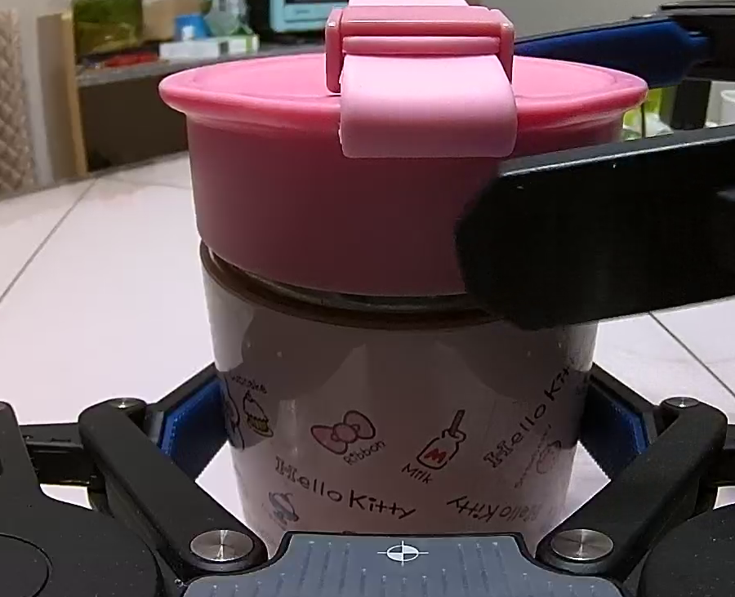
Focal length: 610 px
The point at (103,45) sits 1.004m from the camera.
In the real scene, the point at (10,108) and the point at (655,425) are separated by 1.171m, point to point.
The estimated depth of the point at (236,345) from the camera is 0.098m.
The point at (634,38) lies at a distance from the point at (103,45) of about 1.111m.
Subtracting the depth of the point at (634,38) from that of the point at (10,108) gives 0.815m.
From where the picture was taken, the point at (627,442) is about 0.098m away.
